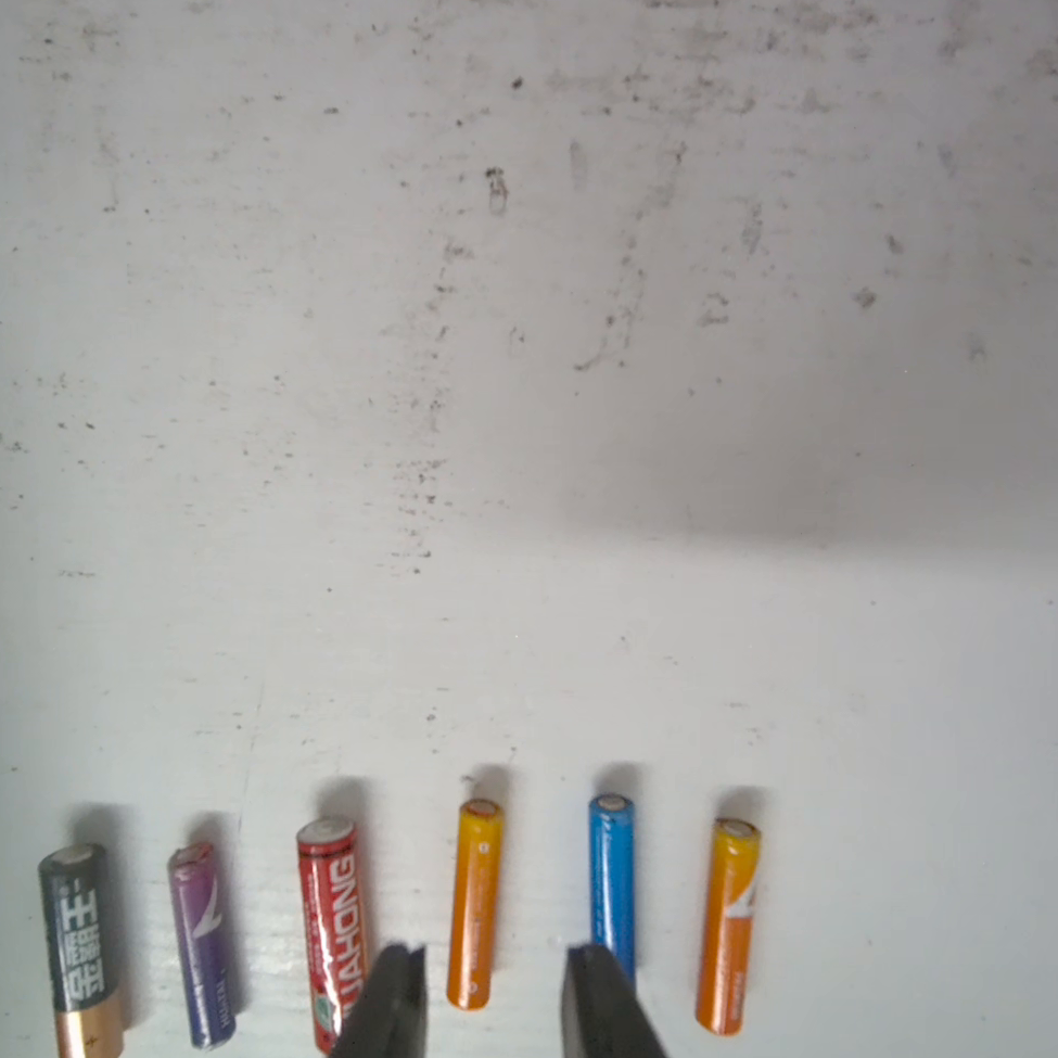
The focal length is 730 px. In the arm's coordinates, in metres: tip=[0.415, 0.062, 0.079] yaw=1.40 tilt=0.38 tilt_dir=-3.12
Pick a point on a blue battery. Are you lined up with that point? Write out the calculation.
Blue battery: pixel (608, 811)
Spot straight below the gripper: (501, 780)
Gap right in the picture ≈ 0.024 m
Gap up in the picture ≈ -0.003 m
Picture right, in the arm's axes = (cos(yaw), sin(yaw)) = (cos(1.40), sin(1.40)) = (0.170, 0.985)
Picture up, in the arm's axes = (-sin(yaw), cos(yaw)) = (-0.985, 0.170)
Move = gap right × picture right + gap up × picture up = 0.024 × (0.170, 0.985) + (-0.003) × (-0.985, 0.170) = (0.007, 0.023) m
Goal = tip + move = (0.415, 0.062) + (0.007, 0.023) = (0.422, 0.085) m
Distance to move = √(0.007² + 0.023²) = 0.024 m
Lined up (within 0.02 m)? 0.024 ≥ 0.02, so no
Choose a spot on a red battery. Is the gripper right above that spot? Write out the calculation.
Red battery: pixel (333, 910)
Spot straight below the gripper: (501, 780)
Gap right in the picture ≈ -0.035 m
Gap up in the picture ≈ -0.024 m
Picture right, in the arm's axes = (cos(yaw), sin(yaw)) = (cos(1.40), sin(1.40)) = (0.170, 0.985)
Picture up, in the arm's axes = (-sin(yaw), cos(yaw)) = (-0.985, 0.170)
Move = gap right × picture right + gap up × picture up = -0.035 × (0.170, 0.985) + (-0.024) × (-0.985, 0.170) = (0.018, -0.039) m
Goal = tip + move = (0.415, 0.062) + (0.018, -0.039) = (0.433, 0.023) m
Distance to move = √(0.018² + (-0.039)²) = 0.043 m
Lined up (within 0.02 m)? 0.043 ≥ 0.02, so no
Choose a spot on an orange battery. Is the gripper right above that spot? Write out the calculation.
Orange battery: pixel (738, 842)
Spot straight below the gripper: (501, 780)
Gap right in the picture ≈ 0.051 m
Gap up in the picture ≈ -0.007 m
Picture right, in the arm's axes = (cos(yaw), sin(yaw)) = (cos(1.40), sin(1.40)) = (0.170, 0.985)
Picture up, in the arm's axes = (-sin(yaw), cos(yaw)) = (-0.985, 0.170)
Move = gap right × picture right + gap up × picture up = 0.051 × (0.170, 0.985) + (-0.007) × (-0.985, 0.170) = (0.016, 0.049) m
Goal = tip + move = (0.415, 0.062) + (0.016, 0.049) = (0.431, 0.111) m
Distance to move = √(0.016² + 0.049²) = 0.052 m
Lined up (within 0.02 m)? 0.052 ≥ 0.02, so no
